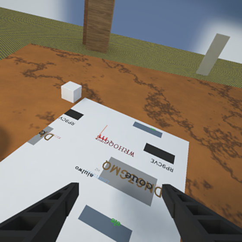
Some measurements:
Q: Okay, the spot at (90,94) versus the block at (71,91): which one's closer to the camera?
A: the block at (71,91)
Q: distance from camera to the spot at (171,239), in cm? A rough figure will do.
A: approx. 16 centimeters
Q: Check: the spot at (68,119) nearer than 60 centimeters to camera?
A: yes
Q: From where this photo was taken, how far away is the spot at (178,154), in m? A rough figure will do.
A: approx. 0.25 meters
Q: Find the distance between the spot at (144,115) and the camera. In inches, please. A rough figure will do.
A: approx. 12 inches
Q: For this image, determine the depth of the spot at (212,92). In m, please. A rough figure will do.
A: approx. 0.47 meters
